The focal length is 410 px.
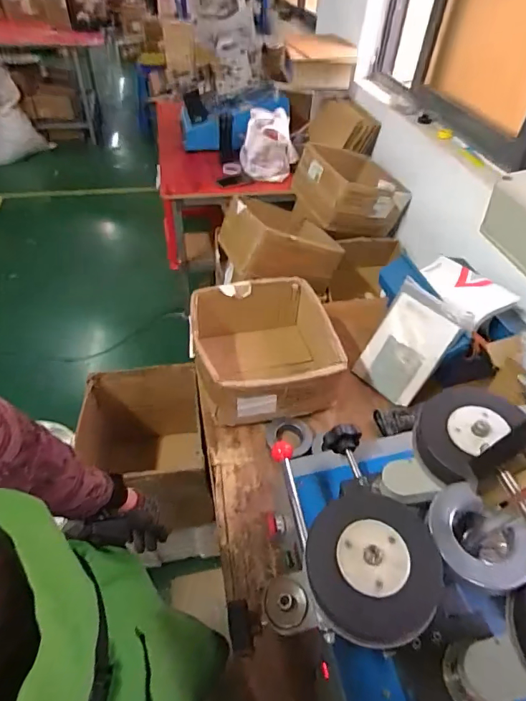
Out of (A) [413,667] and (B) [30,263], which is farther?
(B) [30,263]

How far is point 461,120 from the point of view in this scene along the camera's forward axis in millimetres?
1348

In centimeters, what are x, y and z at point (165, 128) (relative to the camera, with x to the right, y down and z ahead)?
(-47.7, -109.0, 203.8)

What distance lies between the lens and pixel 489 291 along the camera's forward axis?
1.050m

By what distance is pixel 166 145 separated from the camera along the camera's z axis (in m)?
2.043

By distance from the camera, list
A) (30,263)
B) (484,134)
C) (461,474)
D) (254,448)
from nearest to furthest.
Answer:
(461,474), (254,448), (484,134), (30,263)

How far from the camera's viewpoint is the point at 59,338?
2.124 meters

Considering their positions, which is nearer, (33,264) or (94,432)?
(94,432)

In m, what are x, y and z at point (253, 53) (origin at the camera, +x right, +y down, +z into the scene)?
(-0.045, -1.386, 1.935)

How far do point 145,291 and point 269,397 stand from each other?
1.633 m

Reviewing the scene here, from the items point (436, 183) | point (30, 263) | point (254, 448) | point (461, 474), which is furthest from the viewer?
point (30, 263)

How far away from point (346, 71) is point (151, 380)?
150.0 centimetres

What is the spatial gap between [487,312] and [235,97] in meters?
1.538

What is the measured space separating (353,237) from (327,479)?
3.498 ft

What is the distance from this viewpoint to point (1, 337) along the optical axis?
205.8 cm

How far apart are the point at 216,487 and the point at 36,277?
6.333ft

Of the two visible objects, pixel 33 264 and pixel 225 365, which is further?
pixel 33 264

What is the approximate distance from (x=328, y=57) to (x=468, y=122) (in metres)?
0.682

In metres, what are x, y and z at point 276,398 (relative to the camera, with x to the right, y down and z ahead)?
(0.031, 0.106, 0.923)

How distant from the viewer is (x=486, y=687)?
16.77 inches

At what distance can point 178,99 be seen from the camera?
1936 millimetres

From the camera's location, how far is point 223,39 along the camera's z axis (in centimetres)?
175.3

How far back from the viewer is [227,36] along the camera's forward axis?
5.806 ft
